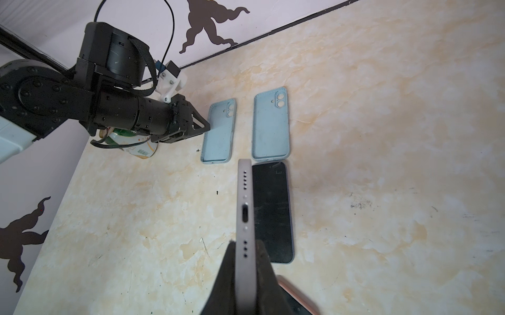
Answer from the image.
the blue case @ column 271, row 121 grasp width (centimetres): 7.3
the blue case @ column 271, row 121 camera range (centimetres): 36.1
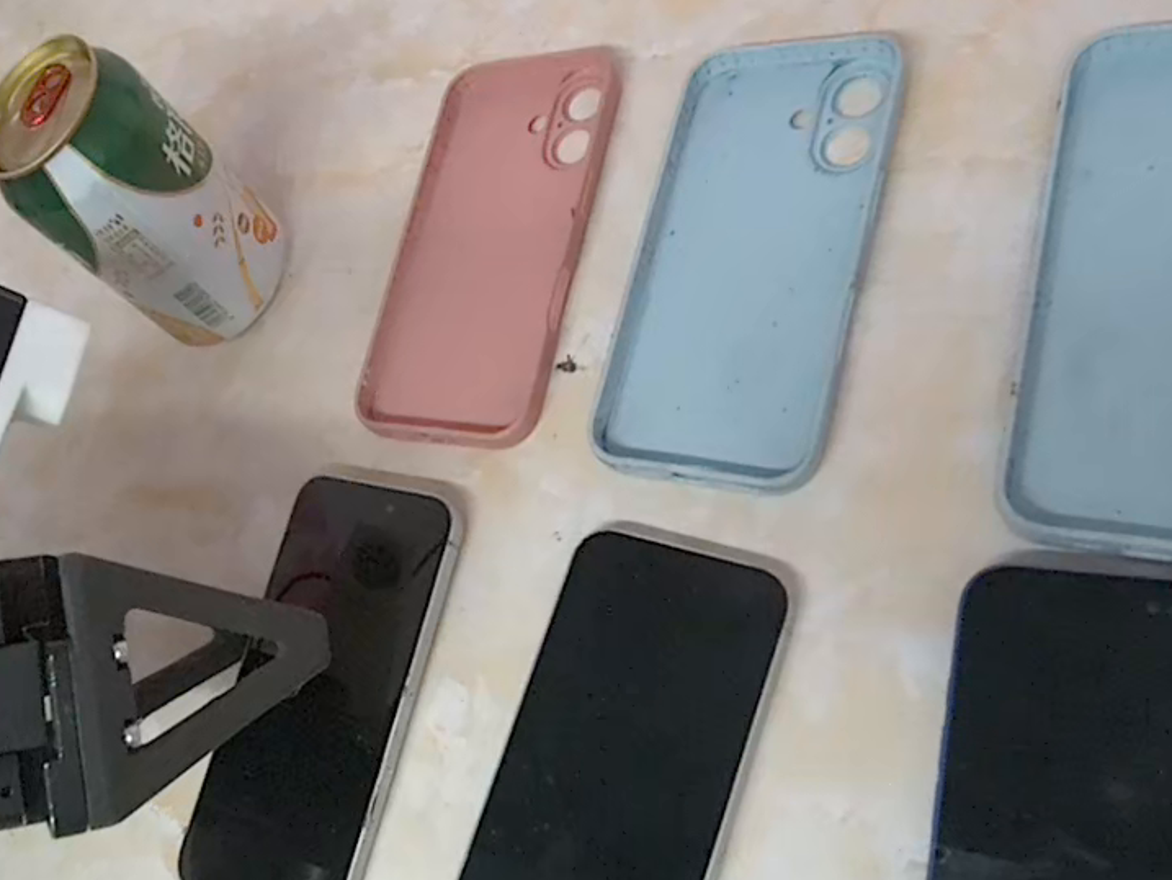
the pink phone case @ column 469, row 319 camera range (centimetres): 41.5
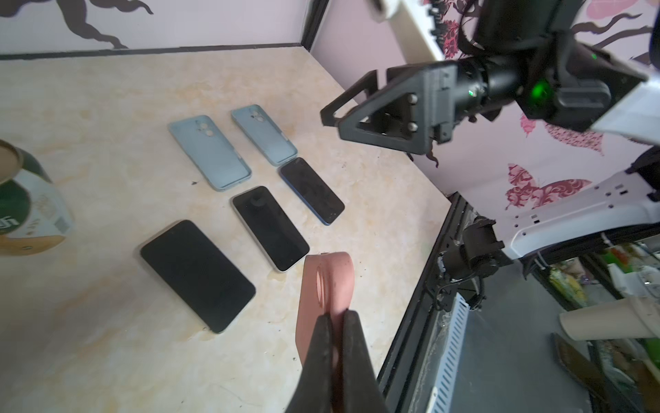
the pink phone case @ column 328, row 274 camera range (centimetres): 9.8
